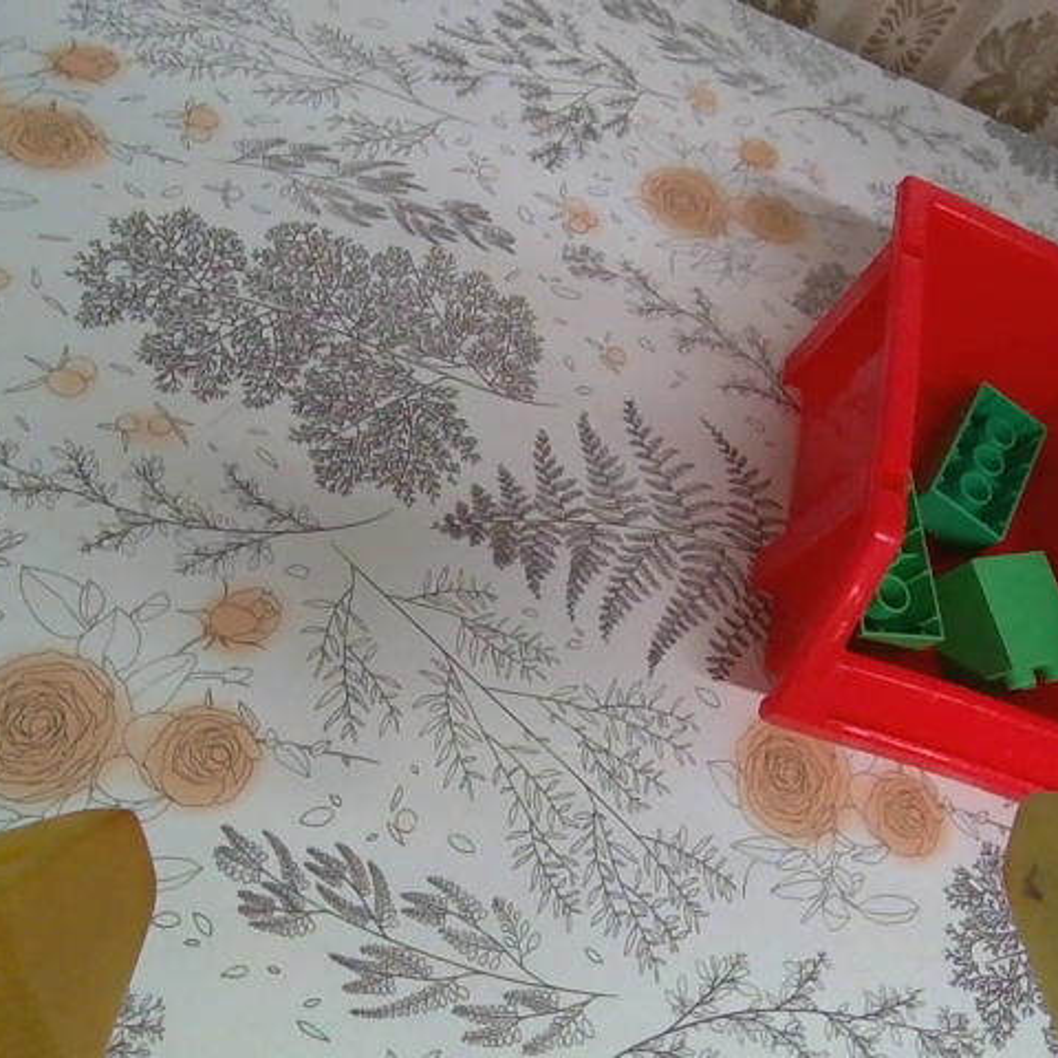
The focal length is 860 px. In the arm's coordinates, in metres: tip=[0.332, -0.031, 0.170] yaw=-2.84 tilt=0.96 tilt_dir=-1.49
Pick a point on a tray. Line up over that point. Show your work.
Tray: at (907, 730)
Where the gripper would land: (403, 918)
Gap right in the image ≈ 0.139 m
Gap up in the image ≈ 0.049 m
Image right, in the arm's axes = (cos(yaw), sin(yaw)) = (cos(-2.84), sin(-2.84)) = (-0.955, -0.297)
Image up, in the arm's axes = (-sin(yaw), cos(yaw)) = (0.297, -0.955)
Move = gap right * image right + gap up * image up = 0.139 * (-0.955, -0.297) + 0.049 * (0.297, -0.955) = (-0.118, -0.088) m
Goal = tip + move = (0.332, -0.031) + (-0.118, -0.088) = (0.214, -0.119) m
Distance to move = sqrt((-0.118)^2 + (-0.088)^2) = 0.147 m
Already lined up (within 0.02 m)? 0.147 >= 0.02, so no
